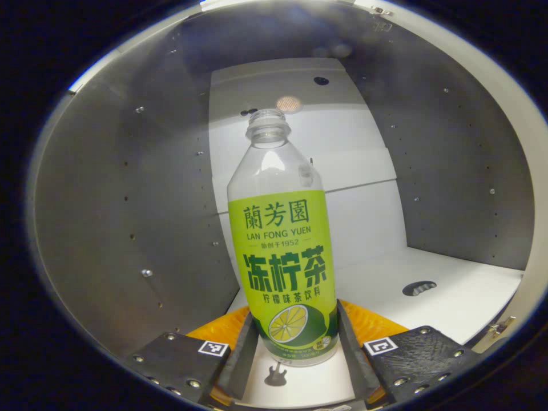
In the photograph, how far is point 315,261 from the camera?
0.294 ft

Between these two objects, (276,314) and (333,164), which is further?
(333,164)

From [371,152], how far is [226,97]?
365 mm

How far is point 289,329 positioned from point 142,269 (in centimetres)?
12.6

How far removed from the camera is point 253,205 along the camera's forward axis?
0.301 feet

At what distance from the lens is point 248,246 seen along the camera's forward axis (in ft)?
0.312

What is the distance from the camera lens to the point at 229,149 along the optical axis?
1.148ft

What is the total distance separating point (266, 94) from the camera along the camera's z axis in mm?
357

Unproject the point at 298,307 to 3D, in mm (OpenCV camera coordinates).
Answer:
(12, 65, 87)

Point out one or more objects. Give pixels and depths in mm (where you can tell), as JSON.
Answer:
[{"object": "bottle", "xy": [282, 240], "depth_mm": 88}, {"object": "cabinet", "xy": [458, 308]}]

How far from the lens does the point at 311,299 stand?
8.8cm

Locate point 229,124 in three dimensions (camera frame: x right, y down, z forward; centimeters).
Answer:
(-10.1, -19.9, 35.2)

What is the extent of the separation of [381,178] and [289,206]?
0.333m

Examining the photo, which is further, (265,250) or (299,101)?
(299,101)

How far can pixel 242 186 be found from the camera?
9.8cm

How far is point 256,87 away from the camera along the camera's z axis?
35.8cm

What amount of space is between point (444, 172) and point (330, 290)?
0.875 feet
